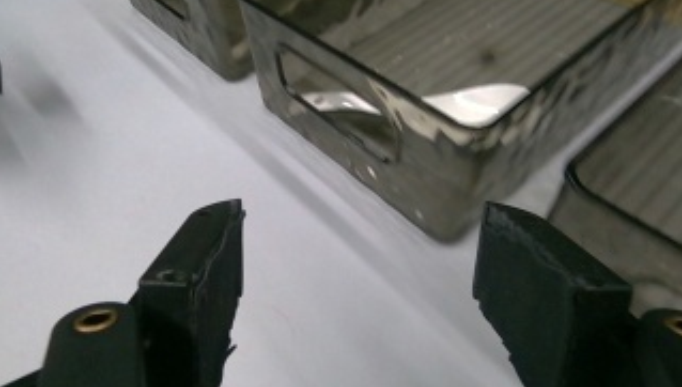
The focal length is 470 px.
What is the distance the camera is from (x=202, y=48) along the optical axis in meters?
0.30

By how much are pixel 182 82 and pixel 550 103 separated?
0.750ft

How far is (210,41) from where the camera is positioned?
287 millimetres

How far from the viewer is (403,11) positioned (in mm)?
340

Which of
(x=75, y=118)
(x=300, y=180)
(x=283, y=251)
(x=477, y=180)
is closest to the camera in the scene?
(x=477, y=180)

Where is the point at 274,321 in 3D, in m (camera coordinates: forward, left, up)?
(0.203, 0.029, -0.057)

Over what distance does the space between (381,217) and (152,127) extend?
6.16 inches

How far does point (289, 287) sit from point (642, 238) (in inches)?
5.37

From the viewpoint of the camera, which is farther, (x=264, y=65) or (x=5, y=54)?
(x=5, y=54)

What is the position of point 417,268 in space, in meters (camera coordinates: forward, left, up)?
(0.215, -0.035, -0.034)

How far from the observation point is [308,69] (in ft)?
0.80

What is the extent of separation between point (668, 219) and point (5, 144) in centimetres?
37.4

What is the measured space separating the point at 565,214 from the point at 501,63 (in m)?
0.17

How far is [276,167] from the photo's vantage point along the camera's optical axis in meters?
0.26

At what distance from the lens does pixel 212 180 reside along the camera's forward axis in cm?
25.4

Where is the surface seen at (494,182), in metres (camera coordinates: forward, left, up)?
(0.204, -0.066, 0.005)

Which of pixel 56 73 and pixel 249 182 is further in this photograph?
pixel 56 73

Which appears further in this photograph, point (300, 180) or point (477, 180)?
point (300, 180)

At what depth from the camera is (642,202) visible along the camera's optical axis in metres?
0.23

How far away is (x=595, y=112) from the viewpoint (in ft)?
0.84

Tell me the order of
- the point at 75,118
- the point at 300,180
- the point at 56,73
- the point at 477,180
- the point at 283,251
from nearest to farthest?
the point at 477,180 < the point at 283,251 < the point at 300,180 < the point at 75,118 < the point at 56,73

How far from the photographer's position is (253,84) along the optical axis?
304mm

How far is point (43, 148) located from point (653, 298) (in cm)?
31.7
